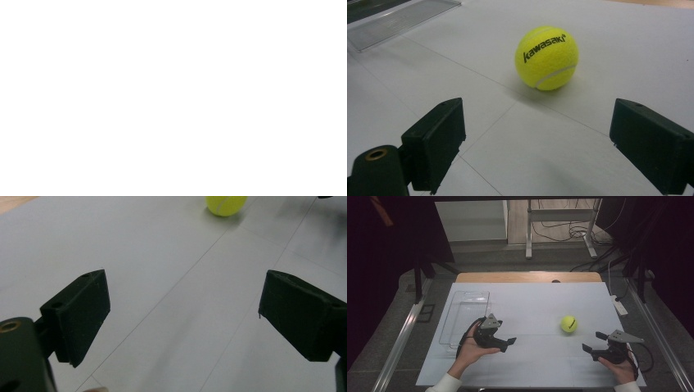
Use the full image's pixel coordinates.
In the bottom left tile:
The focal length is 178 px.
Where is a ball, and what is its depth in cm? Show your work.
Pixel: (226, 204)
Endpoints: (207, 206), (242, 206)
Size in the image = 242 - 207 = 35 px
Physical size: about 5.5 cm
Depth = focal length * physical size / size in the image = 178 * 5.5 / 35 = 28.0 cm
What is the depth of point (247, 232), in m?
0.293
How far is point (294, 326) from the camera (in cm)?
7.5
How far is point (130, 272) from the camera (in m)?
0.232
